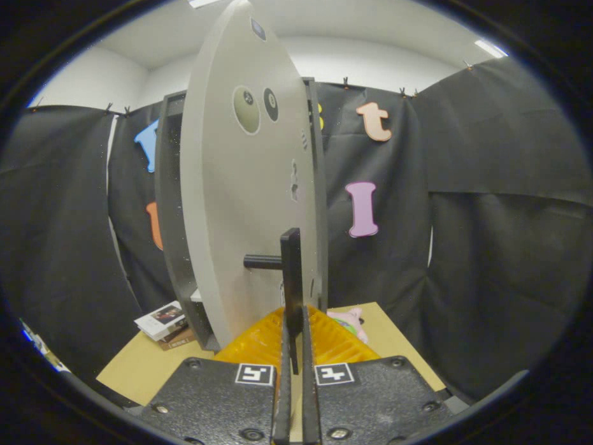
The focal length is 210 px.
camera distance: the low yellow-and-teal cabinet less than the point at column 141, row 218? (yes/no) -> The camera can't see the low yellow-and-teal cabinet from here.
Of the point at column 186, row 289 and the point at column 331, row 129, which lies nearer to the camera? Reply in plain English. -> Of the point at column 331, row 129 and the point at column 186, row 289, the one nearer the lens is the point at column 186, row 289.
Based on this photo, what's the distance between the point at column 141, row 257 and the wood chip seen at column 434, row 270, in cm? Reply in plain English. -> I can't find the wood chip in this picture.
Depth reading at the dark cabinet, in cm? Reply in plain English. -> From the viewpoint of this photo, the dark cabinet is 43.2 cm away.
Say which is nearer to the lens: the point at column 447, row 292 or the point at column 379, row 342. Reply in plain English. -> Between the point at column 447, row 292 and the point at column 379, row 342, the one closer to the camera is the point at column 379, row 342.
